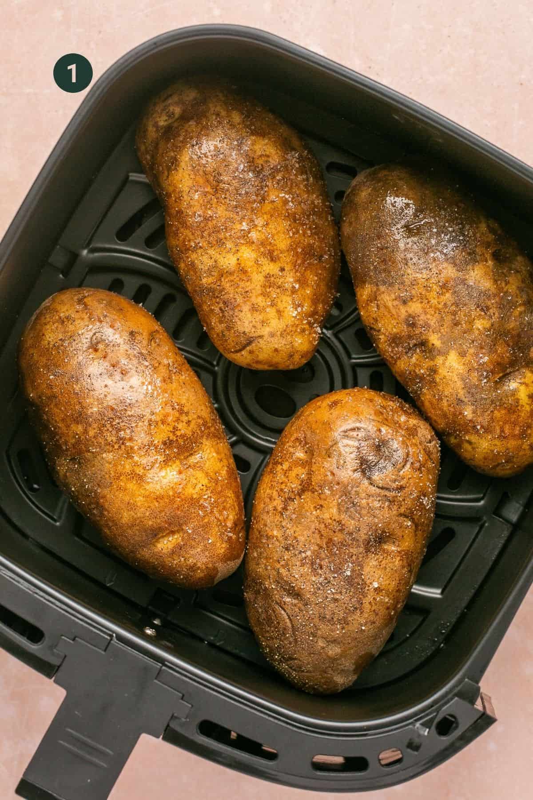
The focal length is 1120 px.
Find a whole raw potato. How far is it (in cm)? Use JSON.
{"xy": [338, 535], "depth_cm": 44.9}
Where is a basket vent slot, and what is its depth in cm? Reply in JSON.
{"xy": [236, 740], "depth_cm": 44.5}
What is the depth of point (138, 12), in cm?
51.9
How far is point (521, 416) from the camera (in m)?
0.466
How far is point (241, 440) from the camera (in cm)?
51.4
